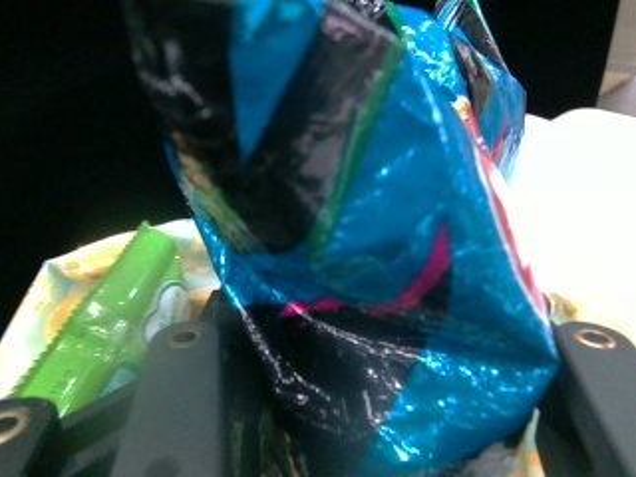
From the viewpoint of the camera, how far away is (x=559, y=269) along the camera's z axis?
28.4 centimetres

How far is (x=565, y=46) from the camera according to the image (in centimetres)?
108.6

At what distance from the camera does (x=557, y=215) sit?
322 millimetres

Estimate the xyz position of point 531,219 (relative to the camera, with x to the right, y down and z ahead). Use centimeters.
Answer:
(16.3, -1.4, 32.6)

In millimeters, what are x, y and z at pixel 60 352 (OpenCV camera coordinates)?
(-95, 42, 160)

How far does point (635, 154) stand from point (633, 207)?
2.96 inches

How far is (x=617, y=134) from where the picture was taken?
0.410 metres

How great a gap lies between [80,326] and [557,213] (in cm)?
31.9

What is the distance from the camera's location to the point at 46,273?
8.57 inches

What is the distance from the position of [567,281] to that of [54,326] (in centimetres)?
29.6

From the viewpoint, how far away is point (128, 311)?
17.4cm

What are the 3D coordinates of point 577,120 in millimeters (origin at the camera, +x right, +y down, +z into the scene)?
(274, -125, 449)

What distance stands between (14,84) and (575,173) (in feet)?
3.204

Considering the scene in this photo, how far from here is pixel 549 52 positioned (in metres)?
1.128

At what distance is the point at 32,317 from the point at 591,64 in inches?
50.31

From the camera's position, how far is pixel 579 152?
1.229 feet

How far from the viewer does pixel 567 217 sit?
31.8 cm
